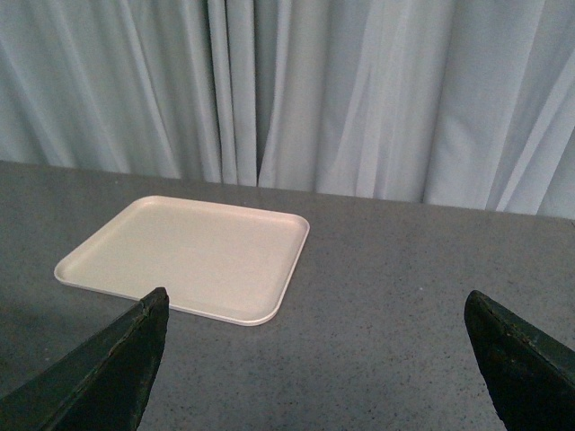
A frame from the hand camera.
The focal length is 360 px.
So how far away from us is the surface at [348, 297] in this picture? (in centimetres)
43.3
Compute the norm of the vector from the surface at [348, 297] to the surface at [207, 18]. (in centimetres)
46.2
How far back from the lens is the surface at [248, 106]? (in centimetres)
59.2
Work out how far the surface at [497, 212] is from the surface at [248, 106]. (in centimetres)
45.4
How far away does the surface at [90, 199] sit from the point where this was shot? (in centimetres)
65.9
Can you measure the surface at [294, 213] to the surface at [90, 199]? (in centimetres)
38.1
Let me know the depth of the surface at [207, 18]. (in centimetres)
54.4
